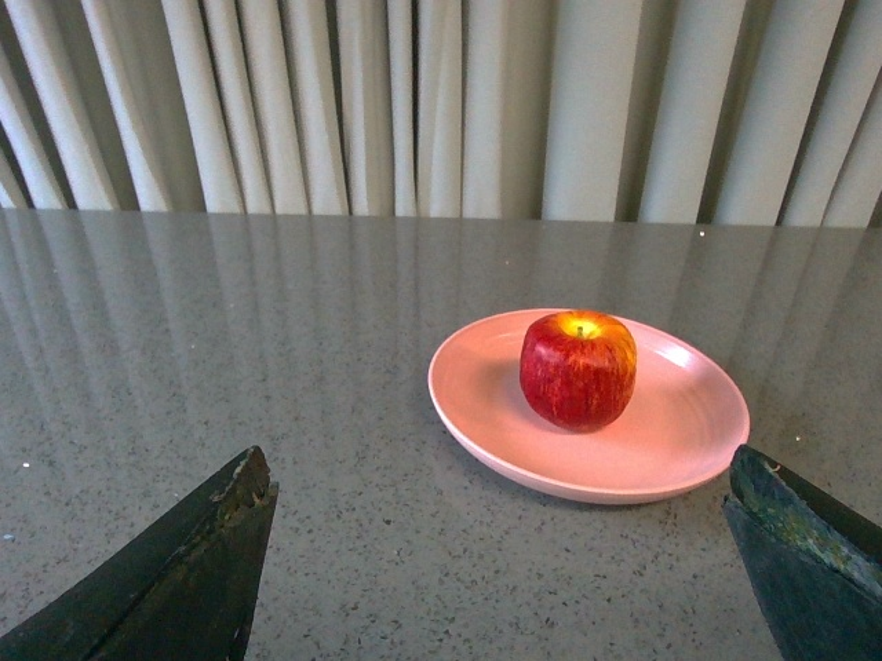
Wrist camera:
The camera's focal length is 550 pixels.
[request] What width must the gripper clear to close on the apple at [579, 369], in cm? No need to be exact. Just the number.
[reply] 7
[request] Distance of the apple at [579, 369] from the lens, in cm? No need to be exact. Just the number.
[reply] 30
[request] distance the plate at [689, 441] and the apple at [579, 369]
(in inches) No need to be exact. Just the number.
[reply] 4
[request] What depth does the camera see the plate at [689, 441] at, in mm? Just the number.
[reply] 328
